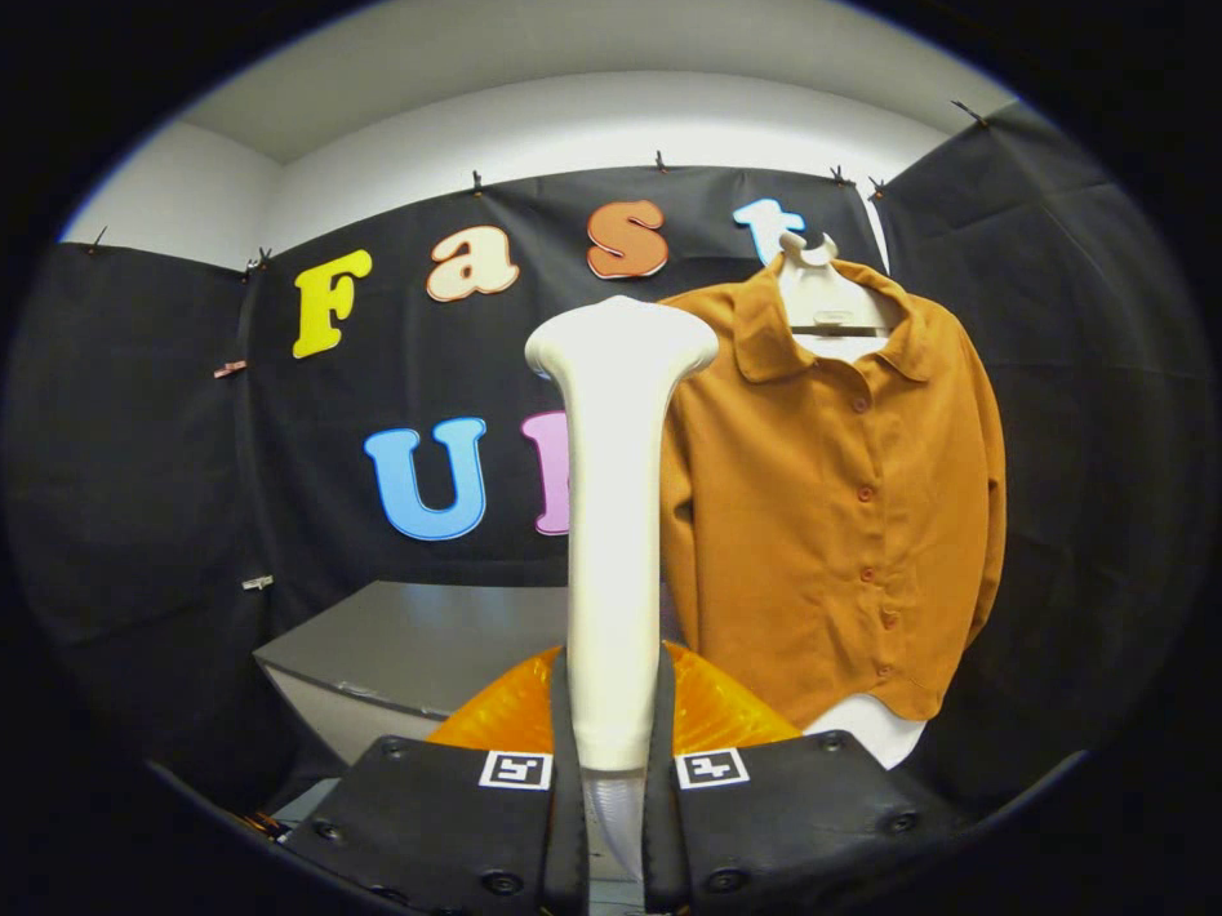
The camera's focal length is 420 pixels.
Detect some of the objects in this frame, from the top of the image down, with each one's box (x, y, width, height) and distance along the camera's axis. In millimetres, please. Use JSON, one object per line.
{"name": "black curtain", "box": [241, 166, 640, 456], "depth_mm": 937}
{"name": "white clothes hanger", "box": [778, 231, 125, 130], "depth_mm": 396}
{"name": "brown button-up shirt", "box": [661, 254, 344, 472], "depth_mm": 402}
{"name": "pink letter", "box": [520, 410, 50, 125], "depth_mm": 979}
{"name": "blue letter U", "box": [364, 417, 122, 124], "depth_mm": 957}
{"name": "gray box", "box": [254, 582, 314, 182], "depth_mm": 406}

